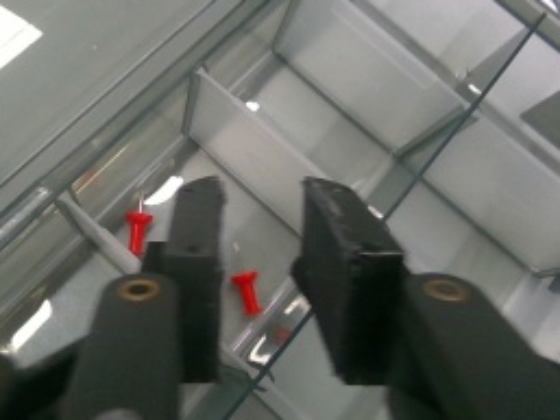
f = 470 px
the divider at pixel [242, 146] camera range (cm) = 14.1
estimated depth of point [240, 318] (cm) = 15.2
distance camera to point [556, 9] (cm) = 17.5
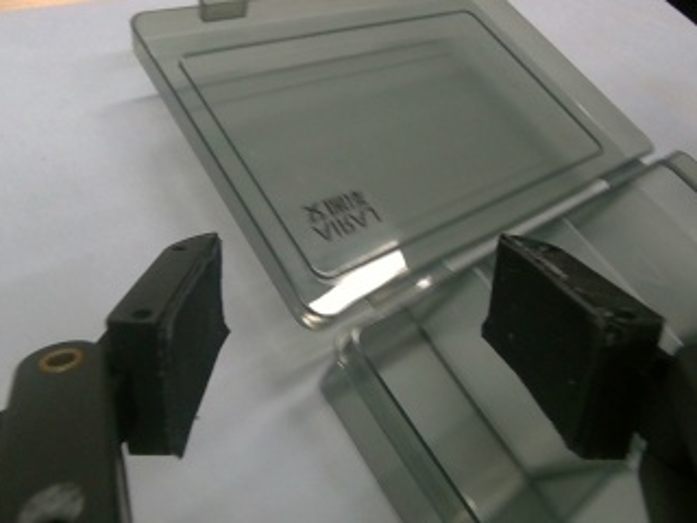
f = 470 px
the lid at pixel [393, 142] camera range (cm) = 21.7
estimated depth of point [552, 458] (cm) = 16.3
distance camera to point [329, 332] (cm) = 16.7
